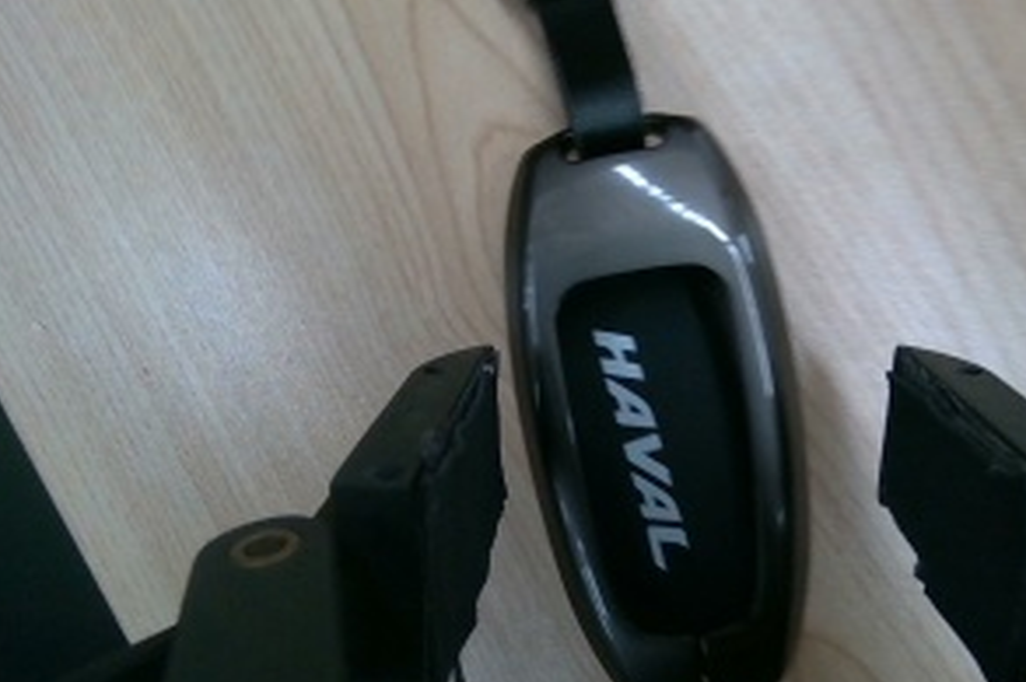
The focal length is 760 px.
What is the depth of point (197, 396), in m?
0.132
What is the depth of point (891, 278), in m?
0.126
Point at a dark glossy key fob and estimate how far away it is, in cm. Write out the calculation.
Location: (649, 334)
Endpoints: (531, 441), (788, 388)
Size in pixels = sqrt((788 - 531)**2 + (441 - 388)**2) = 262 px
Real size ~ 3.9 cm
Distance = focal length * real size / size in pixels = 760 * 3.9 / 262 = 11.3 cm
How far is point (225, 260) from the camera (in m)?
0.131
